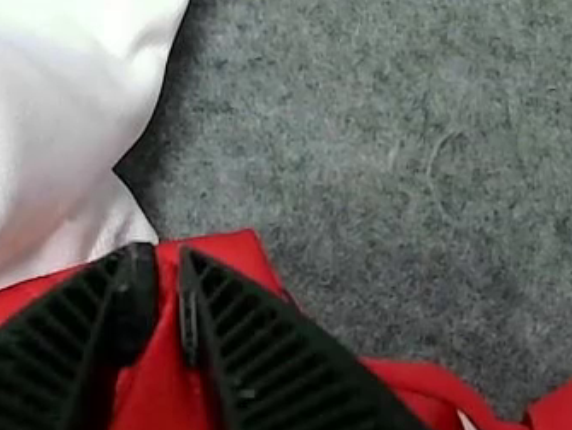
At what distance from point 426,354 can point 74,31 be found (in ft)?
0.443

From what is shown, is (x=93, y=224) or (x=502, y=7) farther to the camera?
(x=502, y=7)

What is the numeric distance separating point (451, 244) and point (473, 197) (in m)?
0.017

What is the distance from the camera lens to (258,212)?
230 millimetres

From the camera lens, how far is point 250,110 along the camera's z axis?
232 millimetres

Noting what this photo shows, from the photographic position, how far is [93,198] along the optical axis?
191mm

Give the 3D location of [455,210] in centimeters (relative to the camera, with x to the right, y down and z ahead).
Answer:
(5.0, -0.2, 24.3)

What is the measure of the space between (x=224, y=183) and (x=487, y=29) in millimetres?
99

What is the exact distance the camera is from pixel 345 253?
0.767 feet

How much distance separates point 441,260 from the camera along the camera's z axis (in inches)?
9.47

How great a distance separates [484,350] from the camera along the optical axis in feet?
0.789

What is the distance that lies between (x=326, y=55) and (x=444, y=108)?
40 millimetres

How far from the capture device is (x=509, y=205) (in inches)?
9.74

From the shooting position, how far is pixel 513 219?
9.74 inches

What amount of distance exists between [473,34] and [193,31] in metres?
0.089

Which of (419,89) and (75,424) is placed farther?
(419,89)

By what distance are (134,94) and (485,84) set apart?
0.116m

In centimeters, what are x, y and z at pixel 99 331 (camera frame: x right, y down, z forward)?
(-2.7, 1.7, 11.1)

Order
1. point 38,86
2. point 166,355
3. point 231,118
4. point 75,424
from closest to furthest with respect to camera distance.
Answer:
point 75,424 → point 166,355 → point 38,86 → point 231,118

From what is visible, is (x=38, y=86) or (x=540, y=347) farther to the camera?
(x=540, y=347)

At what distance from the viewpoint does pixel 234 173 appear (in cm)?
22.9

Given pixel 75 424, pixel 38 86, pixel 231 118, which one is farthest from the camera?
pixel 231 118

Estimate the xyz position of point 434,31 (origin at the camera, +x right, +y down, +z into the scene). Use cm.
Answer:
(4.7, -5.8, 24.9)
